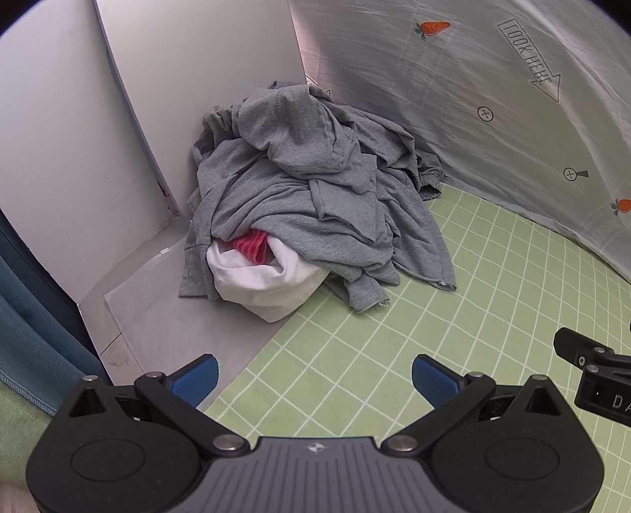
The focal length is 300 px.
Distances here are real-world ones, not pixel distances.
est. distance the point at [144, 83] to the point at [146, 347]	40.3 centimeters
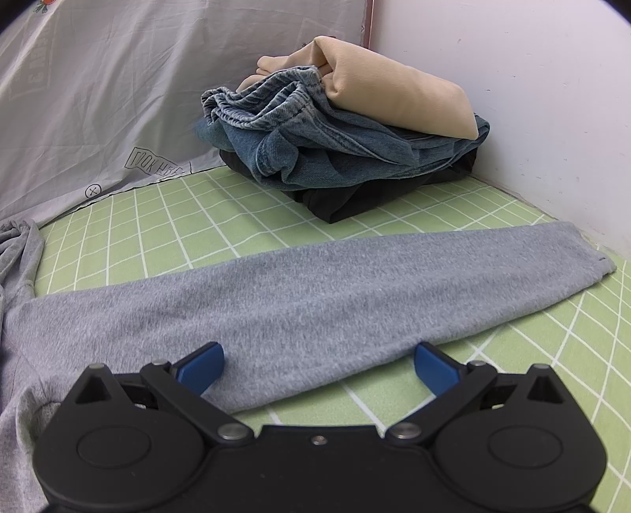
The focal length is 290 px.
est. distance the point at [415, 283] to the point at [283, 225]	13.6 centimeters
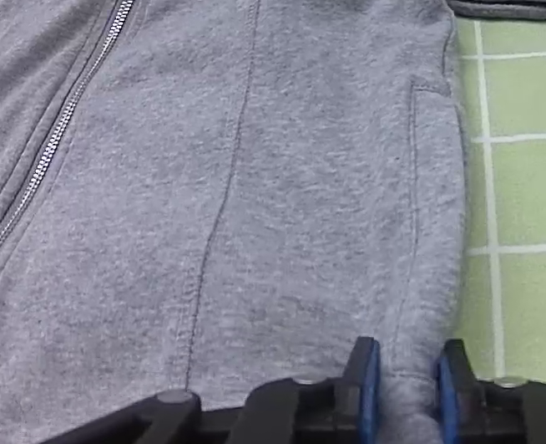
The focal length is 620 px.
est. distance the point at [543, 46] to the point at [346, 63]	8.2 centimeters
